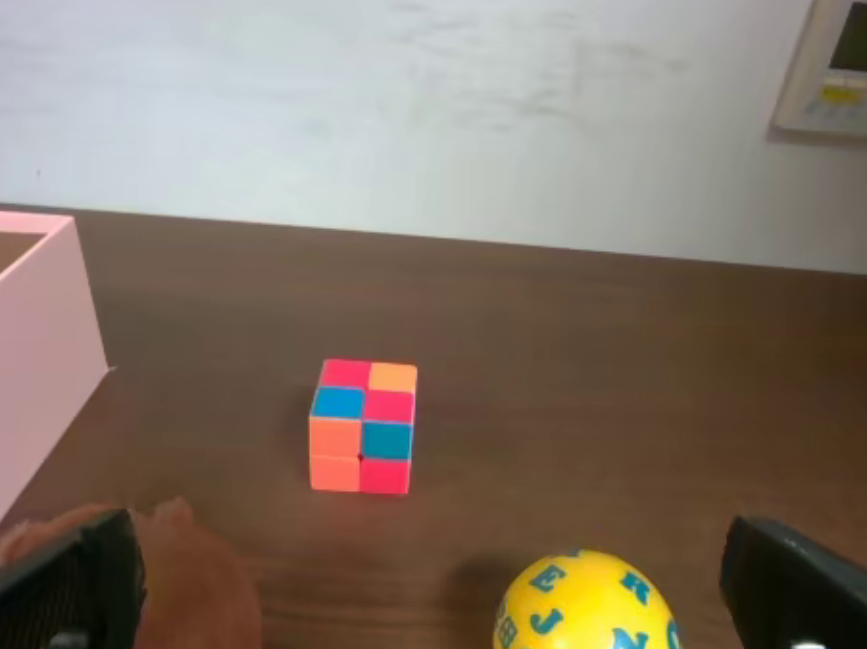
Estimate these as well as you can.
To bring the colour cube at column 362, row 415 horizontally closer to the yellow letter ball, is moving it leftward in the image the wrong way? Yes.
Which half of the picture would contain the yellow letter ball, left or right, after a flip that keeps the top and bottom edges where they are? Left.
